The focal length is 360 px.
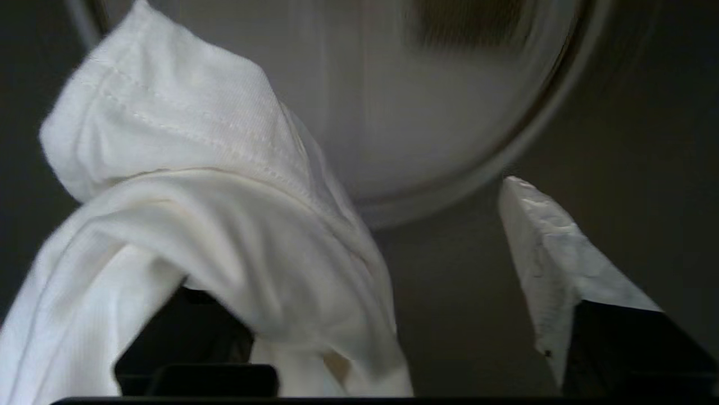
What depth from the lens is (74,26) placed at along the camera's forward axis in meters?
0.42
